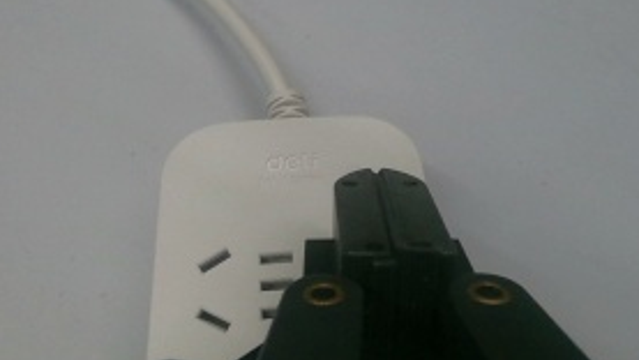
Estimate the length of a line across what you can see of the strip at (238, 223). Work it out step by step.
Physical size: about 6.8 cm
Endpoints: (150, 314), (343, 116)
Apparent size = sqrt((343 - 150)^2 + (314 - 116)^2) = 277 px
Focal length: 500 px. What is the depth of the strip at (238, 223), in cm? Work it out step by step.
Depth = focal length * physical size / apparent size = 500 * 6.8 / 277 = 12.3 cm
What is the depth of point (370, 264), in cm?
7.4
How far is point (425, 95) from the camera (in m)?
0.179
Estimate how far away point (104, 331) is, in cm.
13.6
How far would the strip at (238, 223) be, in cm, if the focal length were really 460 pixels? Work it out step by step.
Depth = focal length * physical size / apparent size = 460 * 6.8 / 277 = 11.3 cm
